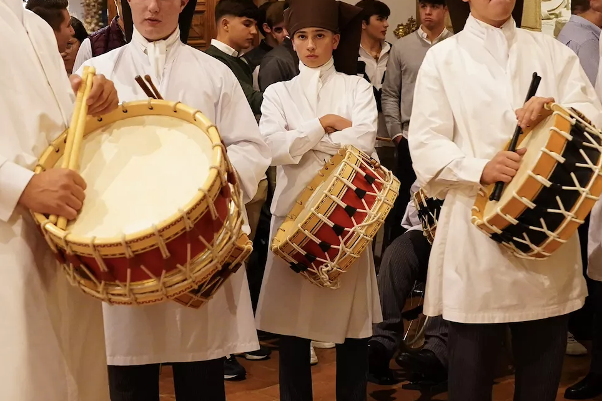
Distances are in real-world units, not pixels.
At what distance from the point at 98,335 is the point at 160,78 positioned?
120 centimetres

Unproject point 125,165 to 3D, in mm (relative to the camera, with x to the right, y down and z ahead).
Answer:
(-465, -93, 2506)

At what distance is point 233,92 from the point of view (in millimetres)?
3558

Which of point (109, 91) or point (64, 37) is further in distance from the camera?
point (64, 37)

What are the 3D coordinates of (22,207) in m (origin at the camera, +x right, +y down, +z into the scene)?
(-0.68, 0.02, 2.31)

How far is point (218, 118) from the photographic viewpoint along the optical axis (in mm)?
3536

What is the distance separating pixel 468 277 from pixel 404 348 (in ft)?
6.08

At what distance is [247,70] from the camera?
5.30 metres

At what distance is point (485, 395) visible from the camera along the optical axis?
3.30 metres

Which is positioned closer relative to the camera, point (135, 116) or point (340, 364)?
point (135, 116)

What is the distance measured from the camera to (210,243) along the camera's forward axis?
2.35 meters

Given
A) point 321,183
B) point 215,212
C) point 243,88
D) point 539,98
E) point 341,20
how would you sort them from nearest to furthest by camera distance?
point 215,212, point 539,98, point 321,183, point 341,20, point 243,88

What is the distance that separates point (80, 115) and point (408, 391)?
283 centimetres

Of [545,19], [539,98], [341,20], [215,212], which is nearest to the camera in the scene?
[215,212]

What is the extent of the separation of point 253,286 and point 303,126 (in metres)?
1.71

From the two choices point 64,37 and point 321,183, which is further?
point 64,37

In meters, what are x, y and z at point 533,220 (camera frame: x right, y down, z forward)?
(0.71, 0.06, 2.94)

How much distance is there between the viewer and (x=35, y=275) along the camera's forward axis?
2356 mm

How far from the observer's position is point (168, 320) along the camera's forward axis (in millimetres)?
3328

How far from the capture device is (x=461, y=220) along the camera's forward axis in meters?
3.26

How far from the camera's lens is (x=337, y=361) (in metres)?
3.93

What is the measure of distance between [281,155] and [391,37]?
4790 mm

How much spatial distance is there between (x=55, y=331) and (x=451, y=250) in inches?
56.4
